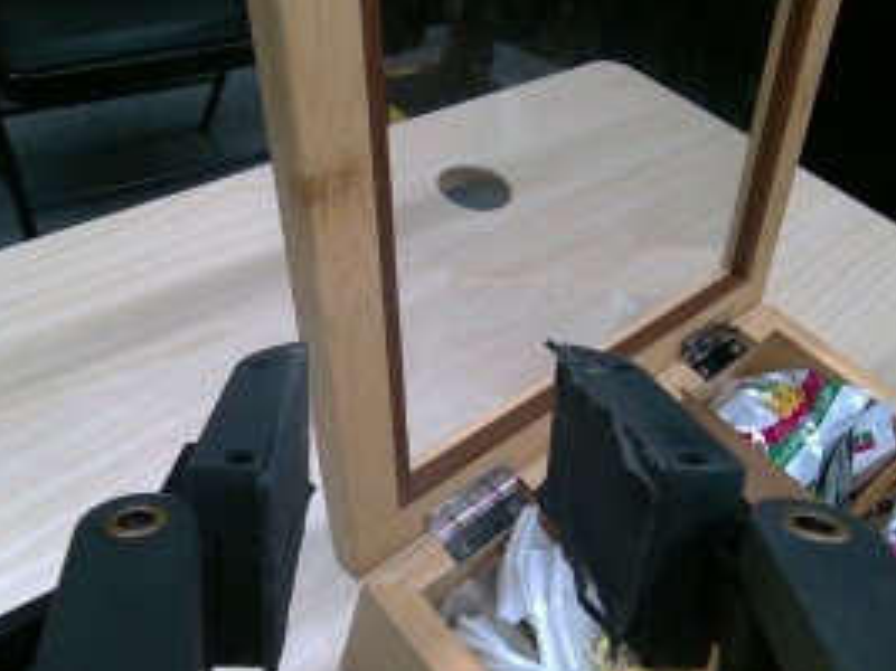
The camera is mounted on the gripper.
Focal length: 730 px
<question>Quick check: width of the hinge at (x=474, y=514)?</question>
<answer>0.017 m</answer>
